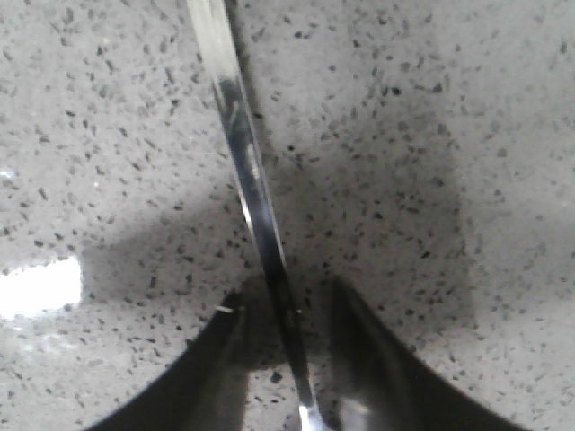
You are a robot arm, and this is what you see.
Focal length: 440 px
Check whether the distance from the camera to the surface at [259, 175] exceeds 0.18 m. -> No
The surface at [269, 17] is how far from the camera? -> 0.110 m
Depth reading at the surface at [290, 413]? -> 0.132 m
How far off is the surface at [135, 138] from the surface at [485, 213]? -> 0.097 m
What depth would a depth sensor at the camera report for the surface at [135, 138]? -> 0.113 m
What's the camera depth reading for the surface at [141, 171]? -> 0.115 m
